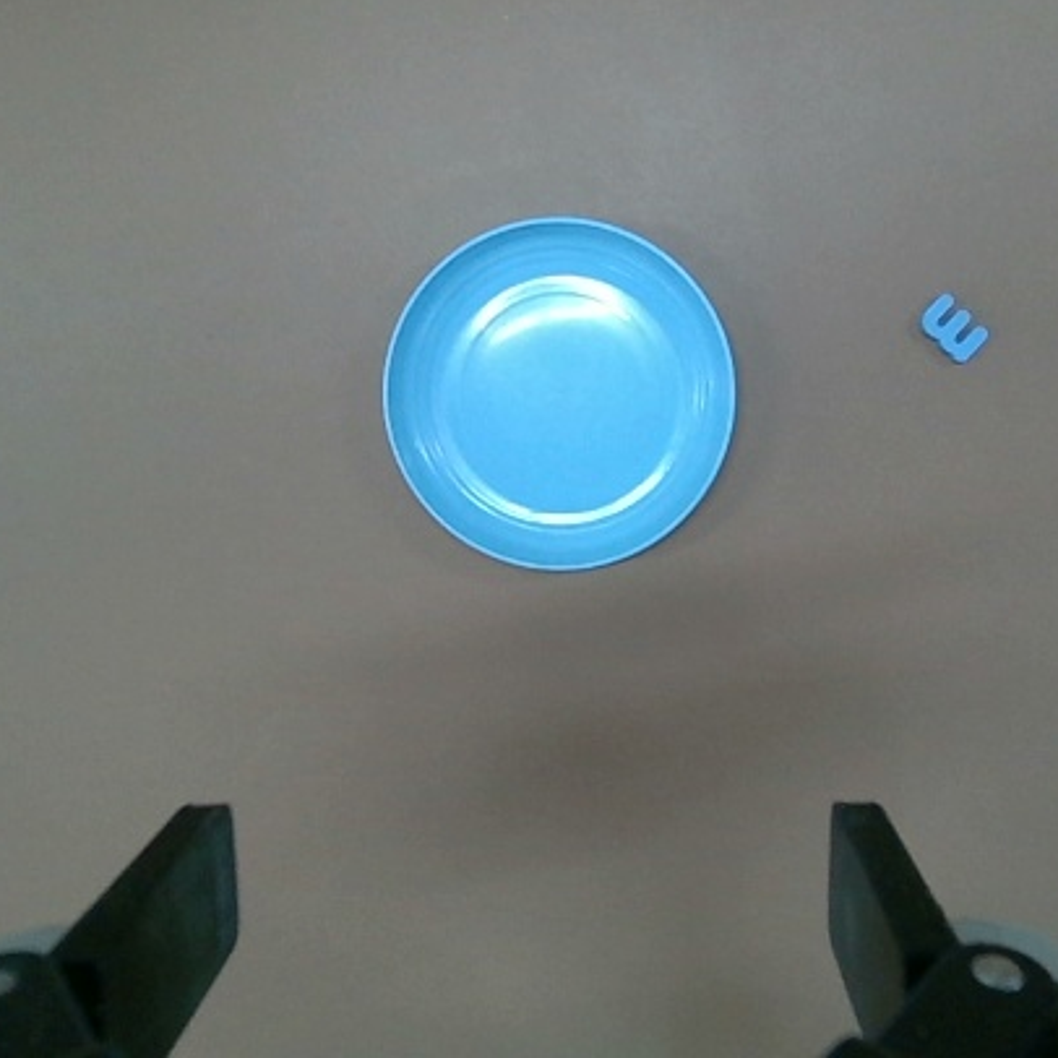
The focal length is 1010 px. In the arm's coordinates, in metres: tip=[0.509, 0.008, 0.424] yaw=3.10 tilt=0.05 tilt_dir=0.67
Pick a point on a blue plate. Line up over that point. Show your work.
Blue plate: at (558, 373)
Going straight down, the gripper lands at: (612, 461)
Error right in the picture ≈ -0.030 m
Error up in the picture ≈ 0.051 m
Picture right, in the arm's axes = (cos(yaw), sin(yaw)) = (cos(3.10), sin(3.10)) = (-0.999, 0.042)
Picture up, in the arm's axes = (-sin(yaw), cos(yaw)) = (-0.042, -0.999)
Move = error right × picture right + error up × picture up = -0.030 × (-0.999, 0.042) + 0.051 × (-0.042, -0.999) = (0.028, -0.052) m
New position = tip + move = (0.509, 0.008) + (0.028, -0.052) = (0.537, -0.044) m
Length of the move = √(0.028² + (-0.052)²) = 0.059 m
Already lined up (within 0.02 m)? 0.059 ≥ 0.02, so no
